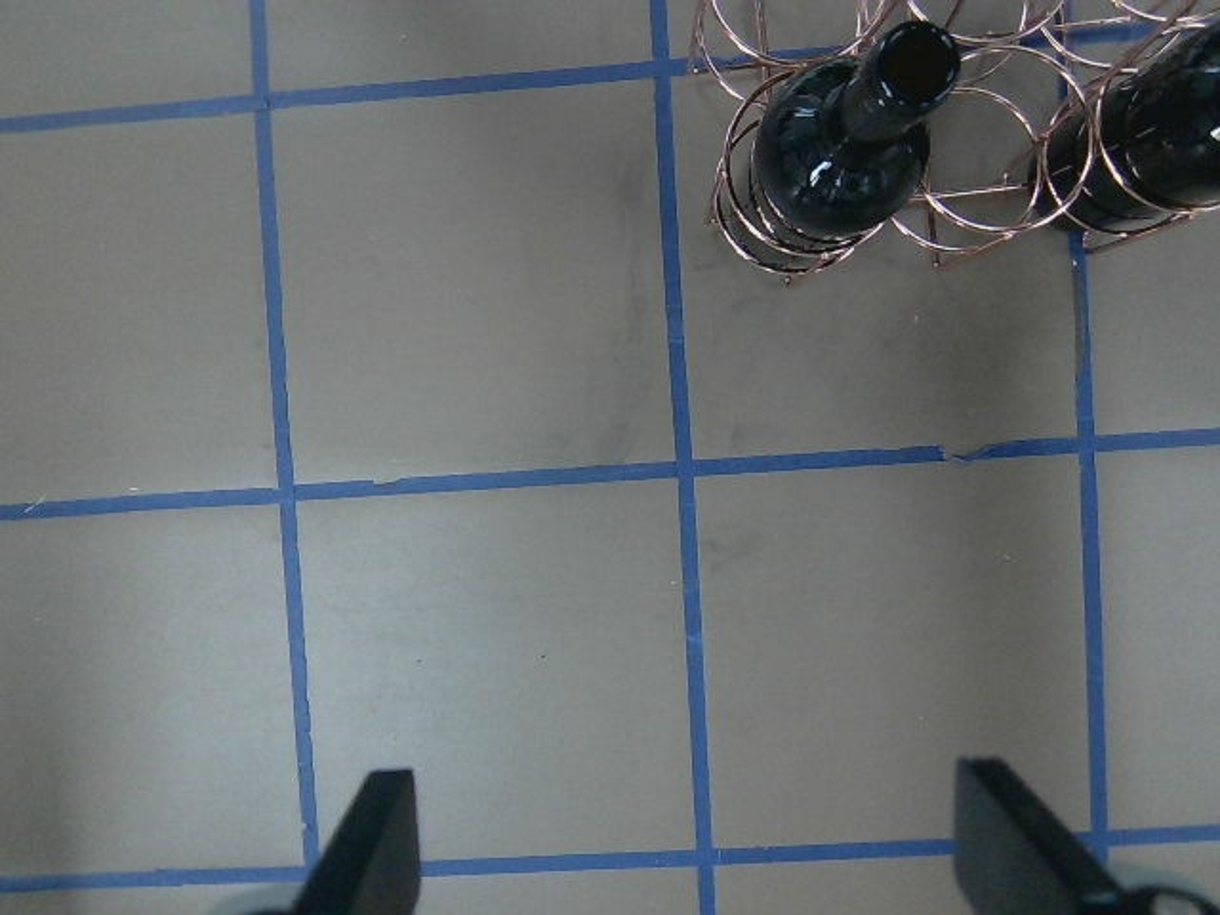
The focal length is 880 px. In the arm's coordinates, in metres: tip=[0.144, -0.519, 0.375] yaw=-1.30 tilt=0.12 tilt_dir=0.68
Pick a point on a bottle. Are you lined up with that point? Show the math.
Bottle: pixel (841, 143)
Where the gripper would land: (667, 564)
Error right in the image: about 0.070 m
Error up in the image: about 0.181 m
Image right, in the arm's axes = (cos(yaw), sin(yaw)) = (cos(-1.30), sin(-1.30)) = (0.267, -0.964)
Image up, in the arm's axes = (-sin(yaw), cos(yaw)) = (0.964, 0.267)
Move = error right * image right + error up * image up = 0.070 * (0.267, -0.964) + 0.181 * (0.964, 0.267) = (0.193, -0.019) m
New position = tip + move = (0.144, -0.519) + (0.193, -0.019) = (0.337, -0.538) m
Distance to move = sqrt(0.193^2 + (-0.019)^2) = 0.194 m
Lined up (within 0.02 m)? 0.194 >= 0.02, so no
